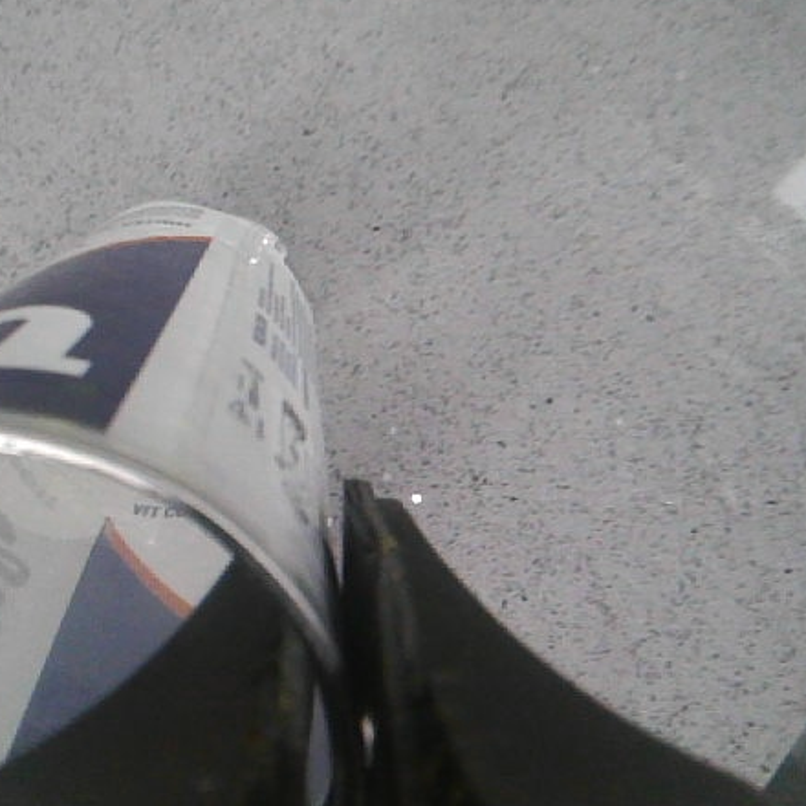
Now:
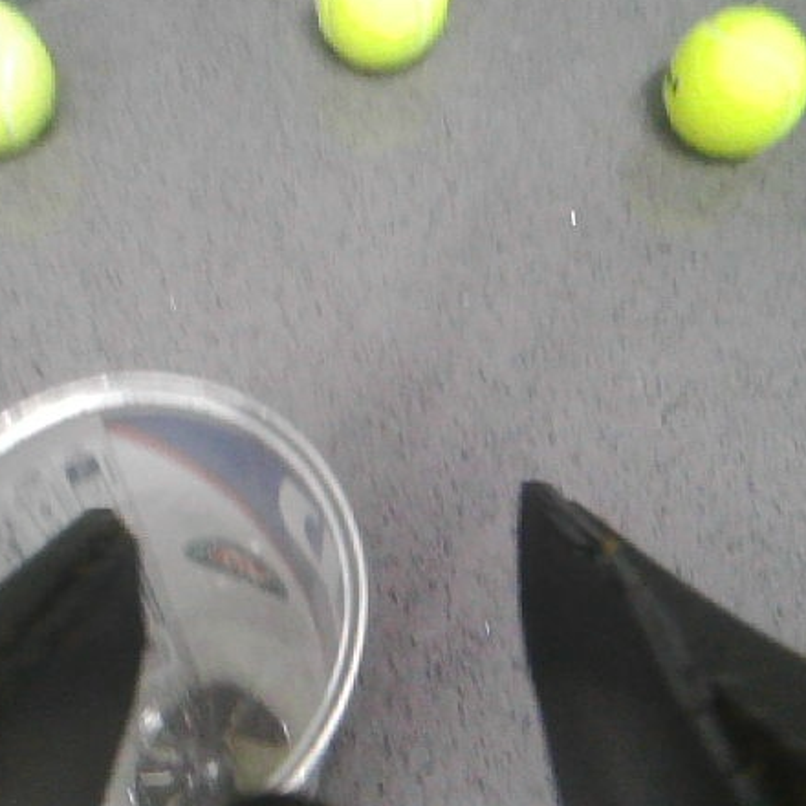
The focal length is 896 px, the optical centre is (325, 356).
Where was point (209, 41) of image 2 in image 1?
out of view
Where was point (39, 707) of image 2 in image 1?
on the gripper
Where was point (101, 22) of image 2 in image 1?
out of view
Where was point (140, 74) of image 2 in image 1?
out of view
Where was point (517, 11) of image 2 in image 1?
out of view
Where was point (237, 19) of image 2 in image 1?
out of view
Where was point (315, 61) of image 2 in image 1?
out of view
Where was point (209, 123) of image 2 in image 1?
out of view
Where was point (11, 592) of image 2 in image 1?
on the gripper
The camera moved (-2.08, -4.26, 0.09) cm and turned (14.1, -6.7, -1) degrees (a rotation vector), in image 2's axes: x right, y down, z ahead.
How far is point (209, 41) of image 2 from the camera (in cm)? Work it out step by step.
In image 1: out of view, so can't triangulate
Depth ≈ 48.6 cm
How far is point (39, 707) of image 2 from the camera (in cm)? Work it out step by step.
In image 1: it moves with the camera, so can't triangulate
Depth ≈ 8.8 cm
